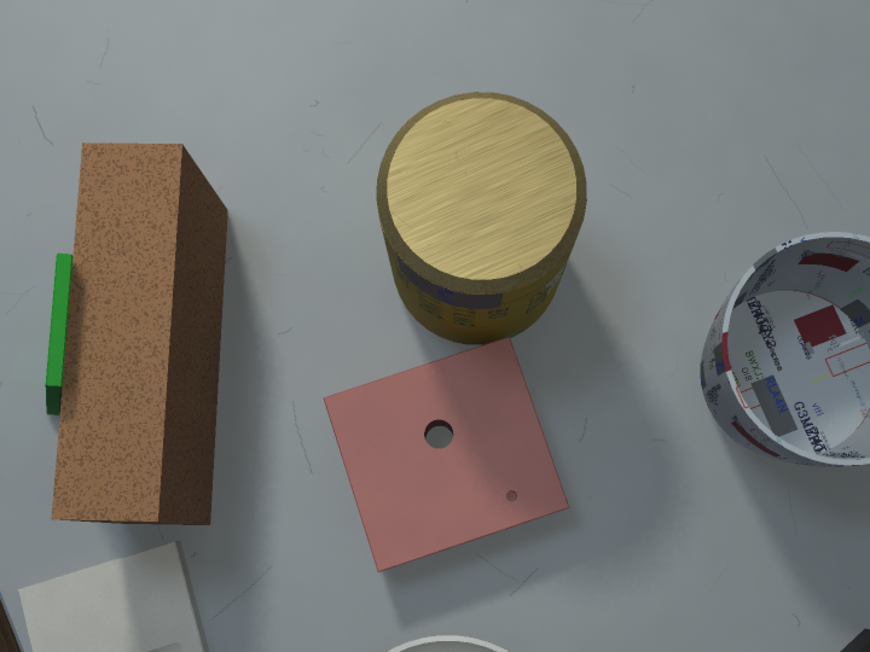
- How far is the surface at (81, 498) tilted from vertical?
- 90 deg
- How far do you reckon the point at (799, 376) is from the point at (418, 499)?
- 17.1 cm
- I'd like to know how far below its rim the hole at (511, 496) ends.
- 0.5 cm
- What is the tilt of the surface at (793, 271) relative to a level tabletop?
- 84 deg
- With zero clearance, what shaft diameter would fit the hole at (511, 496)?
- 0.4 cm
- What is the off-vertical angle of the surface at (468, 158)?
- 90 deg
